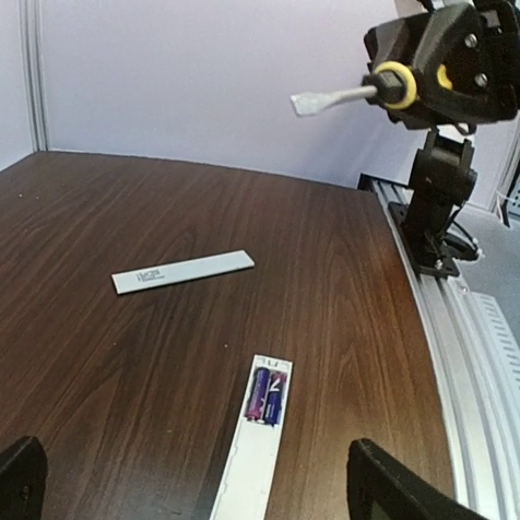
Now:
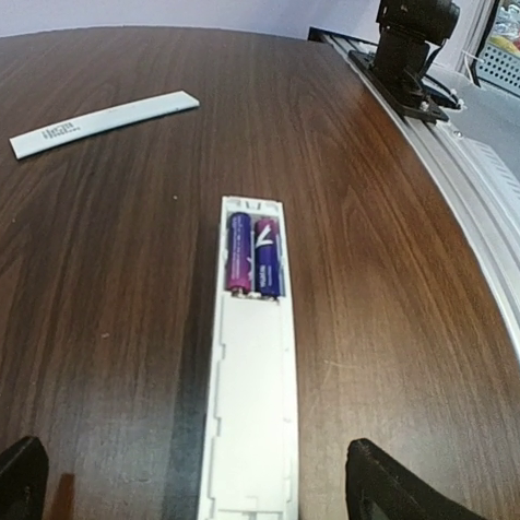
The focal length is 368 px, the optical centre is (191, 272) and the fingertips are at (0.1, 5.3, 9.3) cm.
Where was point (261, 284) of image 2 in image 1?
[266, 415]
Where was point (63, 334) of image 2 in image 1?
[144, 426]
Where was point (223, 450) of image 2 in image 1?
[225, 501]
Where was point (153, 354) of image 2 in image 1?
[197, 446]
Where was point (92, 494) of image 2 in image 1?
[148, 515]
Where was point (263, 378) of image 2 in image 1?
[255, 468]
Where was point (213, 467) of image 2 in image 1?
[218, 508]
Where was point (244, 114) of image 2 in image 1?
[286, 275]
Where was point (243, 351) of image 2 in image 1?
[247, 452]
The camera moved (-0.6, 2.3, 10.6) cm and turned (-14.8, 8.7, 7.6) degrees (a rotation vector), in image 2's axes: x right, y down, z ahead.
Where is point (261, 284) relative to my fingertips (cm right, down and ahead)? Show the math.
Match in image 1: (266, 415)
Lens distortion: too large to triangulate
Depth ~ 14.0 cm
Right of the camera = (x - centre x) * depth / focal length = (261 - 191) * 14.0 / 368 = 2.7 cm
Down from the camera = (y - centre y) * depth / focal length = (284 - 272) * 14.0 / 368 = 0.5 cm
From the fingertips = (right, down, depth) - fingertips = (2.7, 0.5, 14.0) - (0.1, 5.3, 9.3) = (2.6, -4.8, 4.7) cm
Between the fingers? no
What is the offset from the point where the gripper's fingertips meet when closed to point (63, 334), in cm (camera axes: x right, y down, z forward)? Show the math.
Match in image 1: (144, 426)
Lens distortion: too large to triangulate
Depth ~ 14.8 cm
Right of the camera ~ -5.4 cm
Down from the camera ~ 2.6 cm
From the fingertips = (right, down, depth) - fingertips = (-5.4, 2.6, 14.8) - (0.1, 5.3, 9.3) = (-5.5, -2.7, 5.5) cm
Between the fingers? no
